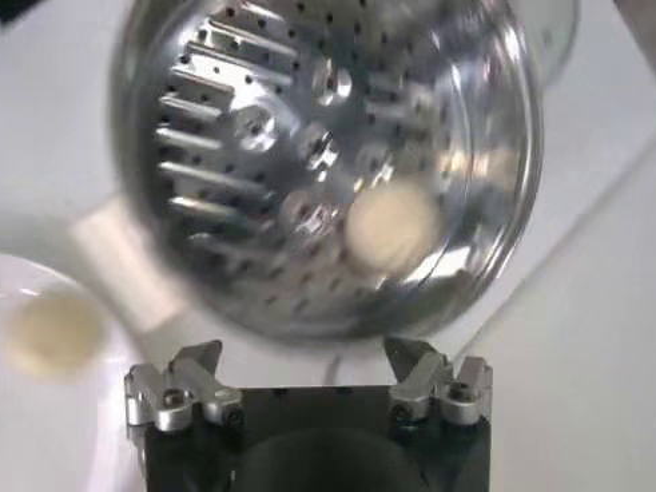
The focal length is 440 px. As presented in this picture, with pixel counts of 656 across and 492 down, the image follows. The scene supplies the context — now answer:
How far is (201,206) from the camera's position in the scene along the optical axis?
0.323 meters

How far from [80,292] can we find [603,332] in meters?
0.654

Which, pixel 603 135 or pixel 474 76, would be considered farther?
pixel 603 135

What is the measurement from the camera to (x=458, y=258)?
1.131 feet

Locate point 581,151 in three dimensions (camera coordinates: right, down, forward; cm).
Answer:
(34.8, -12.9, 63.4)

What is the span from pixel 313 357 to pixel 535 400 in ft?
1.003

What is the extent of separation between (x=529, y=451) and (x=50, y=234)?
2.069 feet

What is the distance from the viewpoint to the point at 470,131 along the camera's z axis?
375mm

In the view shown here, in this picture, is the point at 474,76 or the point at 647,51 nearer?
the point at 474,76

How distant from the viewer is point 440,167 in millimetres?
376

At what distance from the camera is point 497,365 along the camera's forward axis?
22.48 inches

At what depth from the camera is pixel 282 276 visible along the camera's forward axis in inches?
13.60

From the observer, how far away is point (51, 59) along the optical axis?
416mm

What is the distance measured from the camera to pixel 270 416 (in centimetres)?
14.5

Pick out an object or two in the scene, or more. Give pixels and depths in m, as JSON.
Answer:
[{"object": "steamer", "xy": [250, 134], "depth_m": 0.334}]

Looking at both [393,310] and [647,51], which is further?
[647,51]

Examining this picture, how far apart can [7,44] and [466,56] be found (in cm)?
42.5

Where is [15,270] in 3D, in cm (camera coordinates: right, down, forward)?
(-29.2, 2.3, 38.6)
